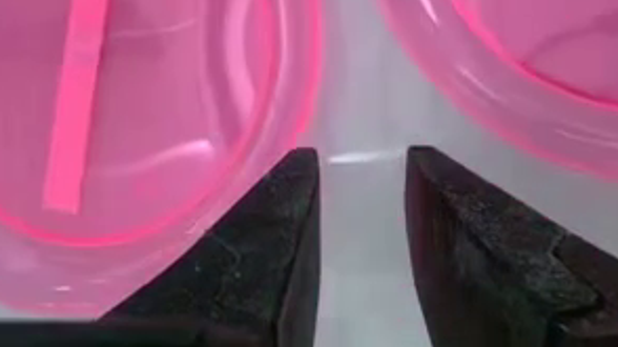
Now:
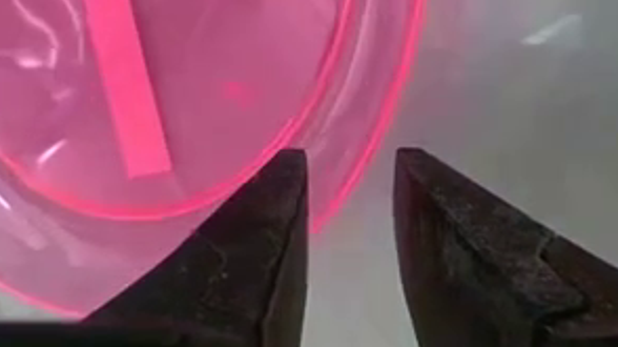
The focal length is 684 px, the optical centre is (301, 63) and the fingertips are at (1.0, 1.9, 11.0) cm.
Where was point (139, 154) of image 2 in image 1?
[57, 193]
